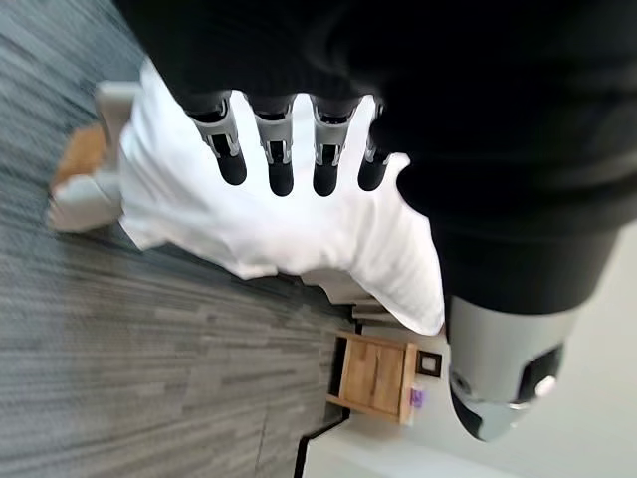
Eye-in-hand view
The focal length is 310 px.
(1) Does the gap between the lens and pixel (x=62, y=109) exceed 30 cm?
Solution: Yes
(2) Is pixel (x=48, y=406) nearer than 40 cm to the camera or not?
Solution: No
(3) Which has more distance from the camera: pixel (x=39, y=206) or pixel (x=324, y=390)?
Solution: Pixel (x=324, y=390)
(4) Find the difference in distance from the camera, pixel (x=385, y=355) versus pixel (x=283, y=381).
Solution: Around 25.8 cm
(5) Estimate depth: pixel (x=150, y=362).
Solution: Around 73.9 cm
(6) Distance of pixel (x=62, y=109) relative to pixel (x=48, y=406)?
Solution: Around 54.6 cm
